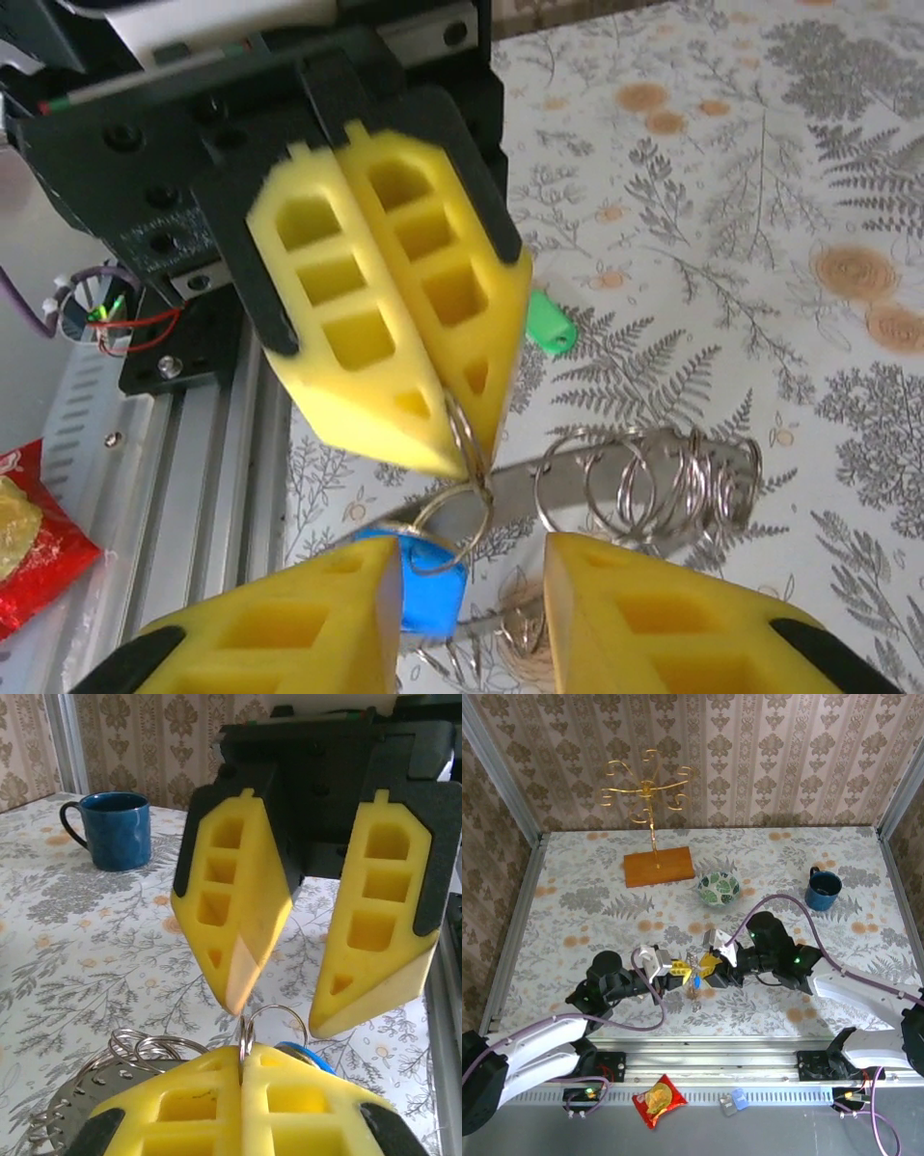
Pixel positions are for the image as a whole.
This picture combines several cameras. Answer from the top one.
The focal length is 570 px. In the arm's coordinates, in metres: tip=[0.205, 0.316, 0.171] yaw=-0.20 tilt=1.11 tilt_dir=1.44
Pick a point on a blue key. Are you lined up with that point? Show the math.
Blue key: at (433, 596)
Where the gripper would land, going straight down: (528, 689)
Offset right in the picture ≈ -0.011 m
Offset up in the picture ≈ 0.001 m
Picture right, in the arm's axes = (cos(yaw), sin(yaw)) = (cos(-0.20), sin(-0.20)) = (0.980, -0.199)
Picture up, in the arm's axes = (-sin(yaw), cos(yaw)) = (0.199, 0.980)
Move = offset right × picture right + offset up × picture up = -0.011 × (0.980, -0.199) + 0.001 × (0.199, 0.980) = (-0.011, 0.003) m
New position = tip + move = (0.205, 0.316) + (-0.011, 0.003) = (0.194, 0.319) m
Distance to move = √((-0.011)² + 0.003²) = 0.011 m
Lined up (within 0.02 m)? 0.011 < 0.02, so yes
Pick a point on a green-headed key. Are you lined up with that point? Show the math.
Green-headed key: at (549, 321)
Where the gripper would land, going straight down: (528, 689)
Offset right in the picture ≈ 0.026 m
Offset up in the picture ≈ 0.176 m
Picture right, in the arm's axes = (cos(yaw), sin(yaw)) = (cos(-0.20), sin(-0.20)) = (0.980, -0.199)
Picture up, in the arm's axes = (-sin(yaw), cos(yaw)) = (0.199, 0.980)
Move = offset right × picture right + offset up × picture up = 0.026 × (0.980, -0.199) + 0.176 × (0.199, 0.980) = (0.061, 0.167) m
New position = tip + move = (0.205, 0.316) + (0.061, 0.167) = (0.266, 0.483) m
Distance to move = √(0.061² + 0.167²) = 0.178 m
Lined up (within 0.02 m)? 0.178 ≥ 0.02, so no
